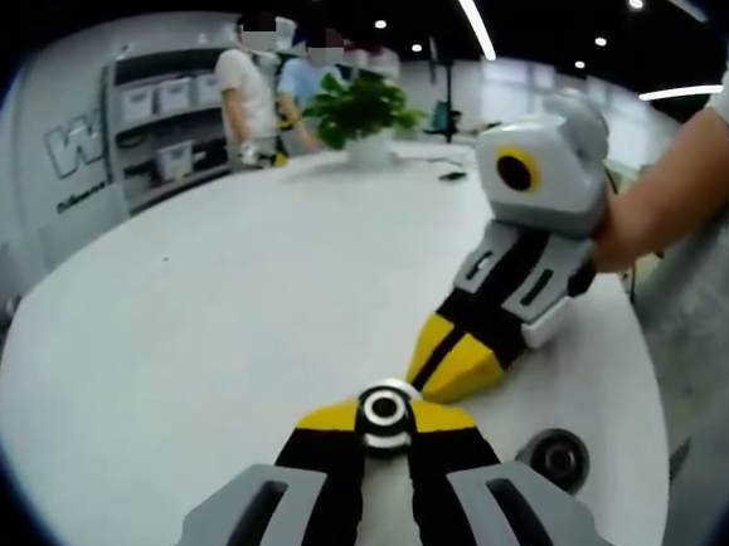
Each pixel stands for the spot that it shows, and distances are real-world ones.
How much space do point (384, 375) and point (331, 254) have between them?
6.70 inches

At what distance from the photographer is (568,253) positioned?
115mm

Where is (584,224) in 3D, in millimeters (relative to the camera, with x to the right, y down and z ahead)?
(117, -27, 106)

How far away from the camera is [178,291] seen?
0.25 m

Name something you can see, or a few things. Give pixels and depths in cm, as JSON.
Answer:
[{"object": "potted plant", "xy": [360, 108], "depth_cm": 64.9}]

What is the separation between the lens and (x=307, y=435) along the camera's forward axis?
0.08 metres

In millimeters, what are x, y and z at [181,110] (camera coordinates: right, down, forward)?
(-1355, -1192, 1347)

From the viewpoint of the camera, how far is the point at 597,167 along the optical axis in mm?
96

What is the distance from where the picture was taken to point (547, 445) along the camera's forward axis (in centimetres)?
8.6

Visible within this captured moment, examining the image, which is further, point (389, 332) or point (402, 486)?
point (389, 332)

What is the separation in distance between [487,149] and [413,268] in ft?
0.51

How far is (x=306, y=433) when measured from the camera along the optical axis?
0.08m

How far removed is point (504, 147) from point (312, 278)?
0.661 ft

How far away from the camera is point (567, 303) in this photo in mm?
106

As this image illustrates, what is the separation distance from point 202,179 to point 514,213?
267.7 centimetres

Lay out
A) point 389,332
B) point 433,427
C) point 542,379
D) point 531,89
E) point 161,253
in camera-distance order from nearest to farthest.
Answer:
point 433,427 → point 542,379 → point 389,332 → point 161,253 → point 531,89

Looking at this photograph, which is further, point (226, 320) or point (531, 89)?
point (531, 89)

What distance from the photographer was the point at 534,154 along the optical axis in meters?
0.10
